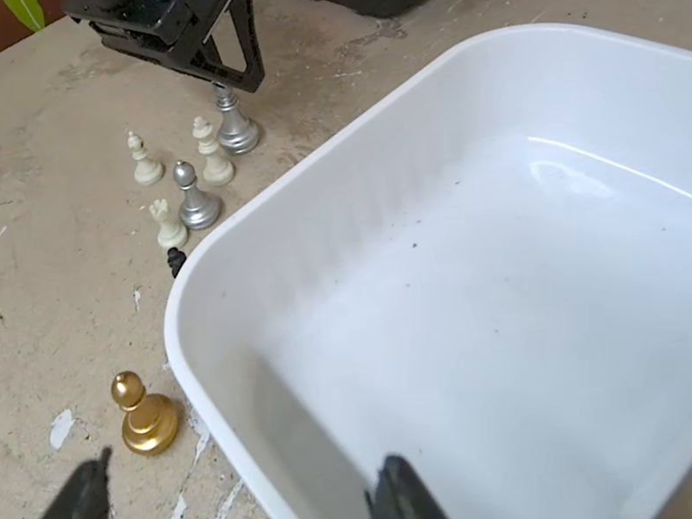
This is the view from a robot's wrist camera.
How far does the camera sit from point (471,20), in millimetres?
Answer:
441 mm
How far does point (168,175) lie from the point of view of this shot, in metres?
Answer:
0.384 m
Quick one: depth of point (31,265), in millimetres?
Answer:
348 mm
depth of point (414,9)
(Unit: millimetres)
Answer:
465 mm
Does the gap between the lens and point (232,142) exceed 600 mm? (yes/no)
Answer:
no
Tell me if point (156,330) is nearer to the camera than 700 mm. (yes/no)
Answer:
yes
